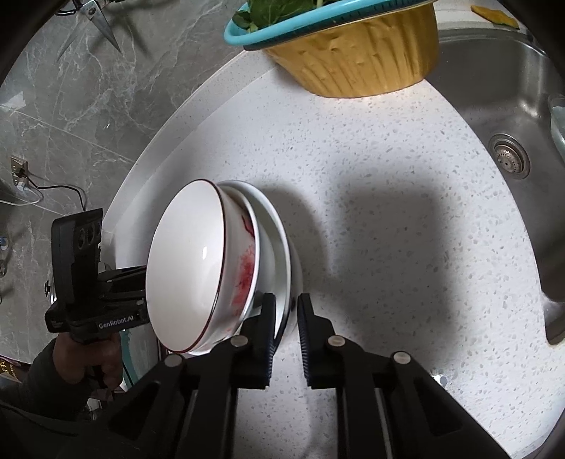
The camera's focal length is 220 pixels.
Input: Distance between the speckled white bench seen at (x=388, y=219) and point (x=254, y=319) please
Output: Roughly 11.8 cm
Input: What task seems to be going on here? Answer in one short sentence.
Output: Someone seems to be using hand-held grippers to handle a stack of bowls on a kitchen counter.
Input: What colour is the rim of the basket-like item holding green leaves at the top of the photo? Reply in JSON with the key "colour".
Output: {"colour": "turquoise"}
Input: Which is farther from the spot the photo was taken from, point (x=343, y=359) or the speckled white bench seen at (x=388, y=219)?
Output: The speckled white bench seen at (x=388, y=219)
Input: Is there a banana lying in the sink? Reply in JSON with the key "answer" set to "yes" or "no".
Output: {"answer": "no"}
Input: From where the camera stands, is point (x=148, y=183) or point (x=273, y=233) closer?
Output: Point (x=273, y=233)
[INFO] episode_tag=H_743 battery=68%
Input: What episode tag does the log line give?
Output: H_743
